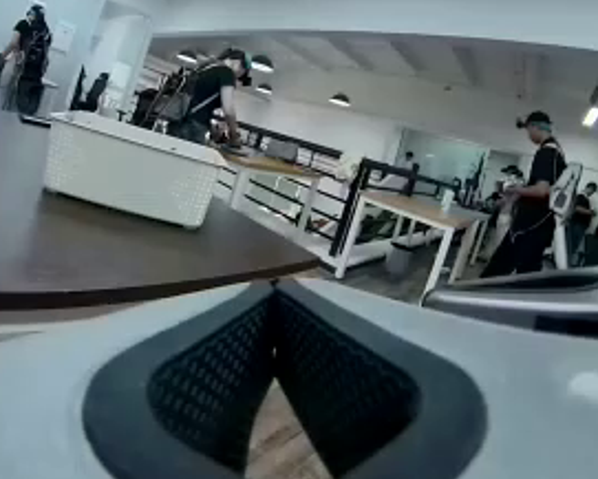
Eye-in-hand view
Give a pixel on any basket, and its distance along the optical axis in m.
(131, 171), 0.6 m
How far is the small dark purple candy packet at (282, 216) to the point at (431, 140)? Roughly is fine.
This image doesn't seem to have a small dark purple candy packet in it.
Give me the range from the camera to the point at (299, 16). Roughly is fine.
Approximately 3.1 m.
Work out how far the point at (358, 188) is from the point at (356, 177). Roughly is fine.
Looks like 0.1 m.
